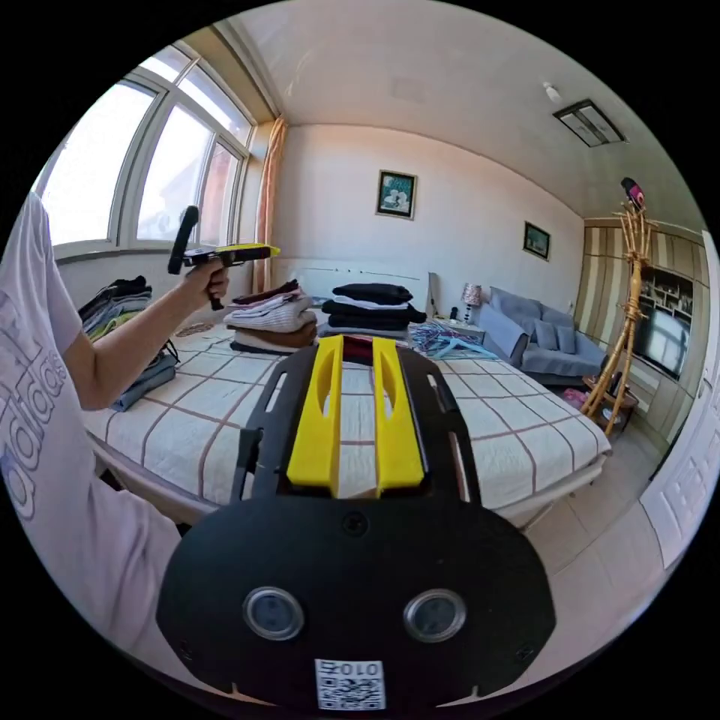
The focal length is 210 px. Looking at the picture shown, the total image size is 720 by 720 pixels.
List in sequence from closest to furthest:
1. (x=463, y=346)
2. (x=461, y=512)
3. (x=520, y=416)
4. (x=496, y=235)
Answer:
(x=461, y=512) < (x=520, y=416) < (x=463, y=346) < (x=496, y=235)

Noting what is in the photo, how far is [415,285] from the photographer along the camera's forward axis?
227.1 centimetres

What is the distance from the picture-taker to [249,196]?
1628mm

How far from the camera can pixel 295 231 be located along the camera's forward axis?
6.698 ft

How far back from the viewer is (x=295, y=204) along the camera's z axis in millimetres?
1904

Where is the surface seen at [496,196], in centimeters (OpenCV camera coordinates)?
(176.3, -218.1, 183.3)

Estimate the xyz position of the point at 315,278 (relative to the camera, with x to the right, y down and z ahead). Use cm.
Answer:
(-52.7, -100.8, 228.4)

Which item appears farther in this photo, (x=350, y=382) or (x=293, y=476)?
(x=350, y=382)

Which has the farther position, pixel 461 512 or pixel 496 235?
pixel 496 235

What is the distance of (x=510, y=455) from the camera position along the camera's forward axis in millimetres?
379

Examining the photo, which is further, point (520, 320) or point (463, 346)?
point (520, 320)

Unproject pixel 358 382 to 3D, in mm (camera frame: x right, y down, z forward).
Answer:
(-6, 51, 648)

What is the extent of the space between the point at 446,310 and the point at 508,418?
2.18m

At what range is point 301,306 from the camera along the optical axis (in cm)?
79.7

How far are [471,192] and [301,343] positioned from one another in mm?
2812

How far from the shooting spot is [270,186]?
60.45 inches

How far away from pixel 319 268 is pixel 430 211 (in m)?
1.48

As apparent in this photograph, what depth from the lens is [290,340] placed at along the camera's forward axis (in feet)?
2.51

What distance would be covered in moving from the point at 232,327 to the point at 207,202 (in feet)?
6.63

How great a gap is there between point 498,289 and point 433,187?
1457 mm

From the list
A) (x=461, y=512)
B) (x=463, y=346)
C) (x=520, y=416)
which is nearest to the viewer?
(x=461, y=512)

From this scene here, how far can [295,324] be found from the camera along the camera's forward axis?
0.75 meters

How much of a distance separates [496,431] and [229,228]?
2.65 metres
